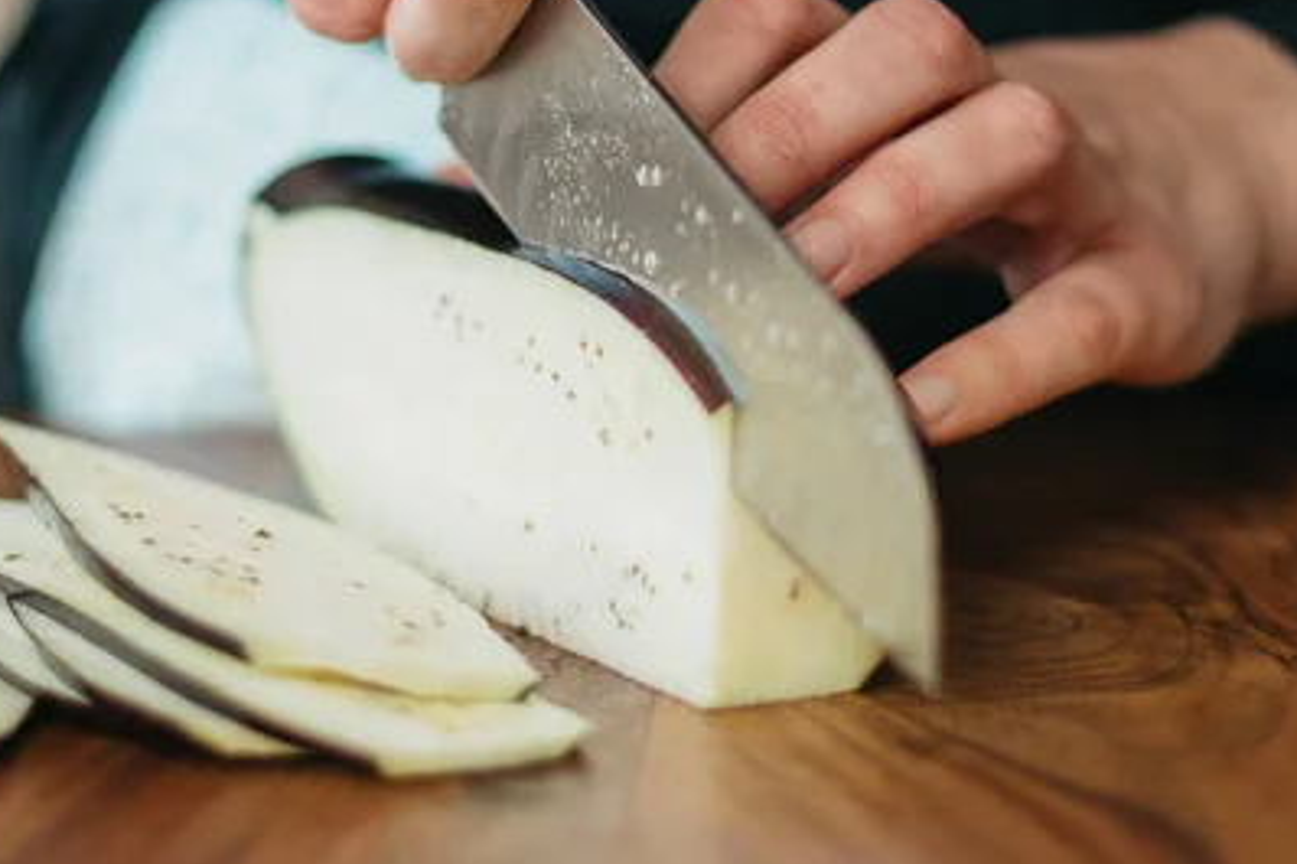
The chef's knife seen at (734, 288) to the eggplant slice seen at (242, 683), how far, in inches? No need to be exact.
~5 in.
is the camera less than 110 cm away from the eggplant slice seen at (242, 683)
Yes.
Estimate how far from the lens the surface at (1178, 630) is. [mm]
~797 mm.
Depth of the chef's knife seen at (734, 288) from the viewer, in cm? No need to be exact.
~74 cm.
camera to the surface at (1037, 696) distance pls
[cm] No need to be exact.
~75 cm.
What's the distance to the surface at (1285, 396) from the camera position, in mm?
~1082 mm.
